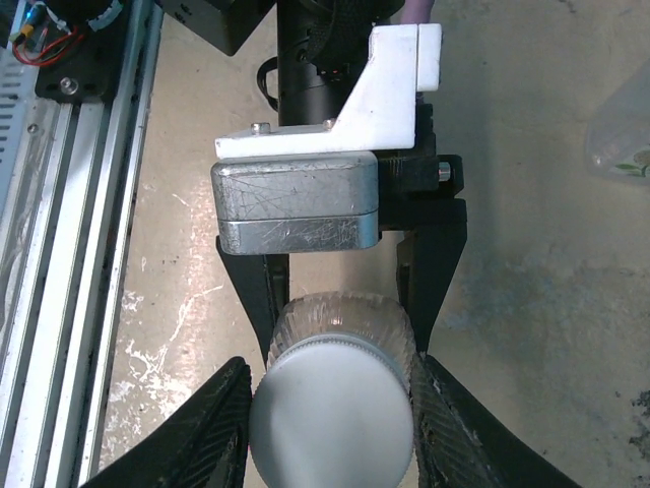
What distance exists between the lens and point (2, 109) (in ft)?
1.179

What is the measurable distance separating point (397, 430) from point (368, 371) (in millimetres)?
14

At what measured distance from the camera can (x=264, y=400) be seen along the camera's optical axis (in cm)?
9.2

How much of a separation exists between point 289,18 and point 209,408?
6.74 inches

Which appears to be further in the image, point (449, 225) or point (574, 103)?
point (574, 103)

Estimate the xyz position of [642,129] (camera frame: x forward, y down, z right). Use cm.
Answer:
(25.2, -7.2, 20.3)

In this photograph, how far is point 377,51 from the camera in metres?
0.095

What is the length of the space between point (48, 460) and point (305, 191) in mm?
322

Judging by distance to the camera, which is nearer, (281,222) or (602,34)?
(281,222)

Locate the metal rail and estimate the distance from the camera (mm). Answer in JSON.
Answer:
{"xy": [61, 264], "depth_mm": 321}

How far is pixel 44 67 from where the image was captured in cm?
35.6

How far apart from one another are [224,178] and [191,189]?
0.250 meters

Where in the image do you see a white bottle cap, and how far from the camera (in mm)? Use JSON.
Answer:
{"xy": [330, 408], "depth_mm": 90}

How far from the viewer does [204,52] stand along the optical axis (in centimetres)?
36.2

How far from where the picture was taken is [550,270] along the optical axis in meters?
0.295

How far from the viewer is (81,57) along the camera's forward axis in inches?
14.00

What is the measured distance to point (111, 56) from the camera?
13.96 inches

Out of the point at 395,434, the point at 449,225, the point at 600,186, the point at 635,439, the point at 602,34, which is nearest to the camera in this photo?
the point at 395,434

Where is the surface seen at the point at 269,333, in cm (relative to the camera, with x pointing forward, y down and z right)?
(16.6, 3.8, -2.3)
